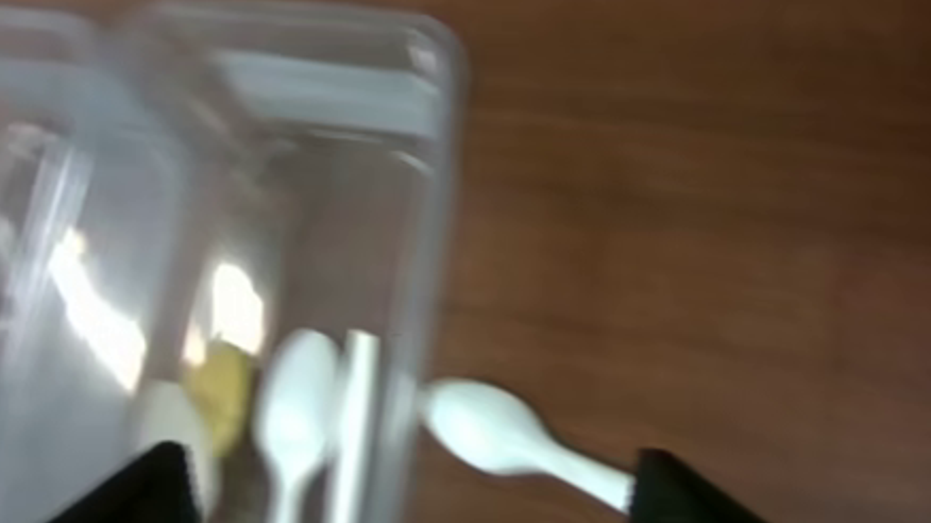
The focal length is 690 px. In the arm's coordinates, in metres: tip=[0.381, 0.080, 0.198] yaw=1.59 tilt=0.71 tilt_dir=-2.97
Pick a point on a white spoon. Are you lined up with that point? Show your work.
White spoon: pixel (485, 426)
Spot straight below the gripper: (476, 438)
Offset right in the image ≈ 0.004 m
Offset up in the image ≈ 0.005 m
Image right, in the arm's axes = (cos(yaw), sin(yaw)) = (cos(1.59), sin(1.59)) = (-0.019, 1.000)
Image up, in the arm's axes = (-sin(yaw), cos(yaw)) = (-1.000, -0.019)
Move = offset right · image right + offset up · image up = 0.004 · (-0.019, 1.000) + 0.005 · (-1.000, -0.019) = (-0.005, 0.004) m
Goal = tip + move = (0.381, 0.080) + (-0.005, 0.004) = (0.376, 0.084) m
Length of the move = √((-0.005)² + 0.004²) = 0.006 m
Lined up (within 0.02 m)? 0.006 < 0.02, so yes
